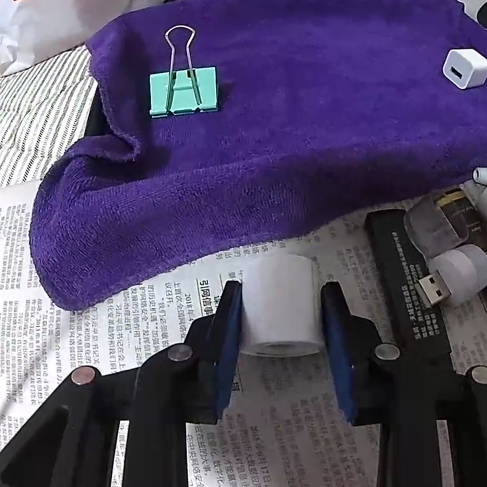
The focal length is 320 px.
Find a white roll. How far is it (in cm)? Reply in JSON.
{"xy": [282, 310], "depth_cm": 9.9}
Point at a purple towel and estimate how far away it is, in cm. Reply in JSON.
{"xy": [340, 115], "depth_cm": 18.4}
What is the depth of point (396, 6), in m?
0.263
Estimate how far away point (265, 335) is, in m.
0.095
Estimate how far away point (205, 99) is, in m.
0.177
